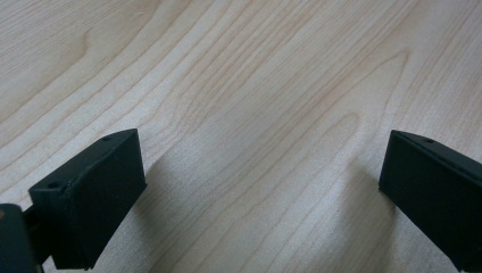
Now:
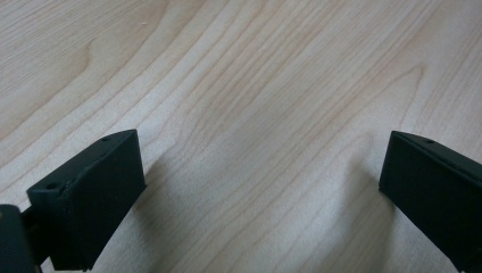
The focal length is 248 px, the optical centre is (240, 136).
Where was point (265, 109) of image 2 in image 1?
[255, 92]
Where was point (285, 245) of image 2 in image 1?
[274, 217]
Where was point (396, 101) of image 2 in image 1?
[381, 84]
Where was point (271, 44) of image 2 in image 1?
[261, 32]
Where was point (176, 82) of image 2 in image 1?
[170, 67]
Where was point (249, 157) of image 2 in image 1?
[240, 136]
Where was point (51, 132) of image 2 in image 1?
[50, 115]
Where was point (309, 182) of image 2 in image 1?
[297, 159]
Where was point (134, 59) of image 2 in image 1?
[130, 47]
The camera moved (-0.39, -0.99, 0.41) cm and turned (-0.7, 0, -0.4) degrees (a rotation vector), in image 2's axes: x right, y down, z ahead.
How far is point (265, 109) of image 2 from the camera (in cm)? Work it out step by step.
Same point in image 1: (255, 92)
Lens distortion: small
Corrected for the turn = (255, 92) rotated by (0.7, 0, 0.4) degrees = (255, 89)
Parallax in y = 89 − 109 = -20 px
Pixels from centre = 89 − 136 = -47 px
Depth = (focal length × move down − pixels from centre × move ahead) ÷ parallax = (248 × (-0.99) − (-47) × 0.41) ÷ (-20) = (-245.52 − (-19.27)) ÷ (-20) = -226.25 ÷ (-20) = 11.3 cm
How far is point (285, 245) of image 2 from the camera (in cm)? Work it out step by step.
Same point in image 1: (274, 217)
Lens distortion: small
Corrected for the turn = (274, 217) rotated by (0.7, 0, 0.4) degrees = (273, 214)
Parallax in y = 214 − 245 = -31 px
Pixels from centre = 214 − 136 = 78 px
Depth = (focal length × move down − pixels from centre × move ahead) ÷ parallax = (248 × (-0.99) − 78 × 0.41) ÷ (-31) = (-245.52 − 31.98) ÷ (-31) = -277.5 ÷ (-31) = 9.0 cm
